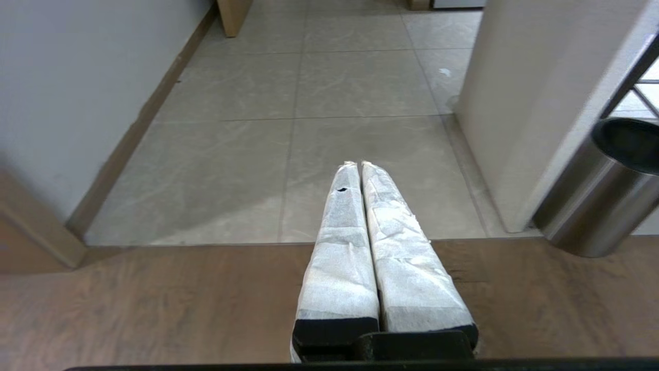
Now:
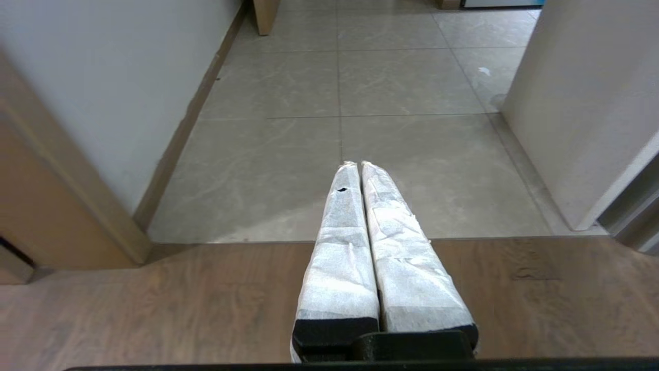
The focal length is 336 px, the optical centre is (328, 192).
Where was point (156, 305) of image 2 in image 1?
[84, 309]
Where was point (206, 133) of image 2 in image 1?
[158, 135]
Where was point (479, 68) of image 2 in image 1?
[439, 69]
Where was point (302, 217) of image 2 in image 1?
[242, 220]
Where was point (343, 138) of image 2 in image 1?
[293, 140]
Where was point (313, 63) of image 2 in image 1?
[276, 65]
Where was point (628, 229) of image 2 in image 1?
[562, 231]
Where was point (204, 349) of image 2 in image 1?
[124, 352]
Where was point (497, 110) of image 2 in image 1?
[451, 111]
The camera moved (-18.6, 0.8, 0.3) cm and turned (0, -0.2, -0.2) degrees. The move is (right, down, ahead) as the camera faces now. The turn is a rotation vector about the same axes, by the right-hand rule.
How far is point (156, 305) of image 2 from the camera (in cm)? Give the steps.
Same point in image 1: (84, 309)
Lens distortion: small
Without the rotation = (84, 309) rotated by (0, 0.2, 0.2) degrees = (85, 308)
Shift in x = 85 - 156 = -71 px
Pixels from centre = 85 - 328 = -243 px
Depth = (focal length * move right - pixels from centre * move ahead) / shift = (336 * (-18.6) - (-243) * 0.3) / (-71) = (-6249.6 - (-72.9)) / (-71) = -6176.7 / (-71) = 87.0 cm
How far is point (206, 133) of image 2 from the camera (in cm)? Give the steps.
Same point in image 1: (158, 135)
Lens distortion: small
Without the rotation = (158, 135) rotated by (0, 0.2, 0.2) degrees = (160, 135)
Shift in x = 160 - 206 = -46 px
Pixels from centre = 160 - 328 = -168 px
Depth = (focal length * move right - pixels from centre * move ahead) / shift = (336 * (-18.6) - (-168) * 0.3) / (-46) = (-6249.6 - (-50.4)) / (-46) = -6199.2 / (-46) = 134.8 cm
